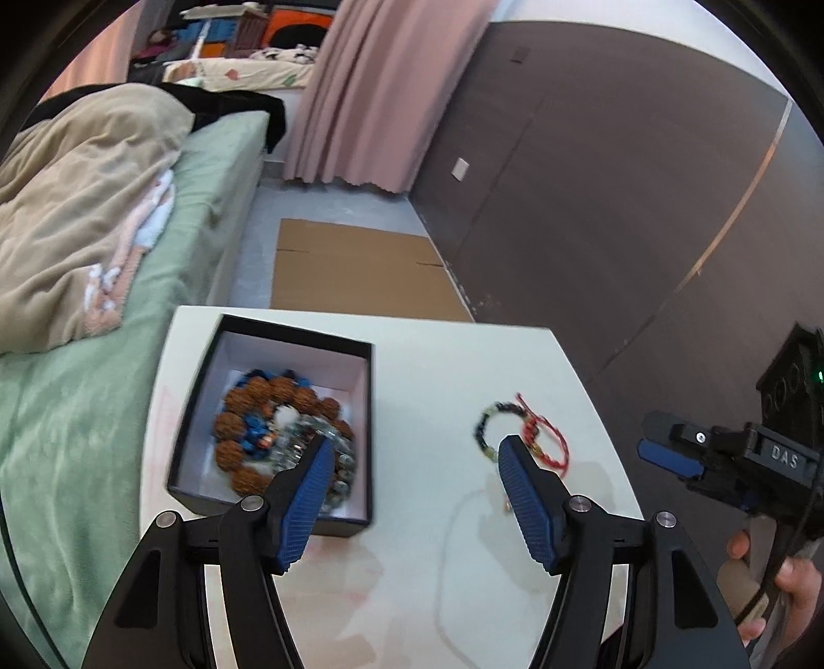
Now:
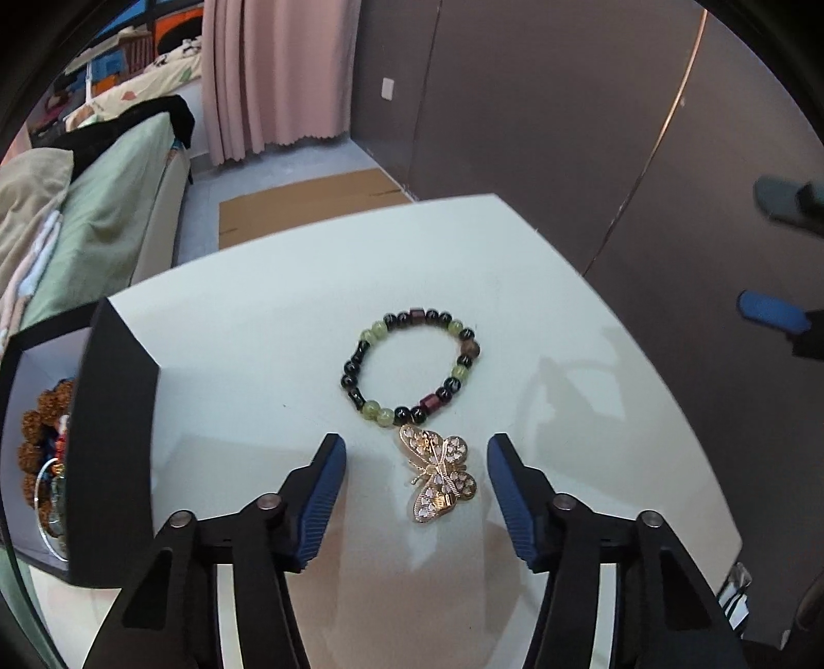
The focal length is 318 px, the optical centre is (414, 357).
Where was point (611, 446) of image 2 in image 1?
[592, 495]
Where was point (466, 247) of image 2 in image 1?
[534, 368]
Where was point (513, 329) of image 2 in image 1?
[553, 424]
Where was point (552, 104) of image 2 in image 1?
[598, 242]
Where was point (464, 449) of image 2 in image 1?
hidden
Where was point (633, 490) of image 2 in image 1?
hidden
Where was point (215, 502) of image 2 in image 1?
[404, 486]
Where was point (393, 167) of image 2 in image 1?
[442, 242]
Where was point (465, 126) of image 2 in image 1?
[521, 234]
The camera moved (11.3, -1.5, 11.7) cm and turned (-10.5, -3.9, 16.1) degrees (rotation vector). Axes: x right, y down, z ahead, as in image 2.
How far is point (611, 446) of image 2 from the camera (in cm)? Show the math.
In image 1: (592, 495)
Lens distortion: too large to triangulate
Depth by eye ≈ 14.1 cm
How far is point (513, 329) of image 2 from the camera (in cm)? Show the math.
In image 1: (553, 424)
Lens distortion: too large to triangulate
Depth by eye ≈ 17.4 cm
